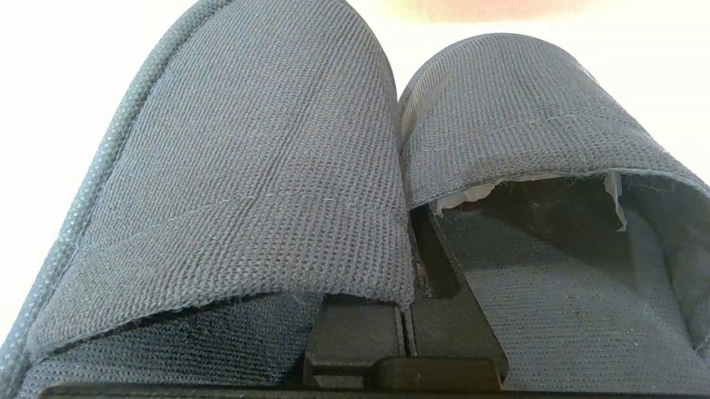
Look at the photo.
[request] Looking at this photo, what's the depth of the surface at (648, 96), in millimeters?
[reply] Estimated at 585 millimeters.
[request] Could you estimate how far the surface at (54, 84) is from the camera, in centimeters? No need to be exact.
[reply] It's about 63 centimeters away.
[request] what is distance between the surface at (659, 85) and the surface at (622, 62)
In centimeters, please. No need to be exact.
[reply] ~7 centimeters
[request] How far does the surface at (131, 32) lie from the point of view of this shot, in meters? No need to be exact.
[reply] I'd estimate 0.63 meters.
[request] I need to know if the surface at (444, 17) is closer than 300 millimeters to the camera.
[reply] no
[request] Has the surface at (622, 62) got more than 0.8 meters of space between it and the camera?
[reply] no
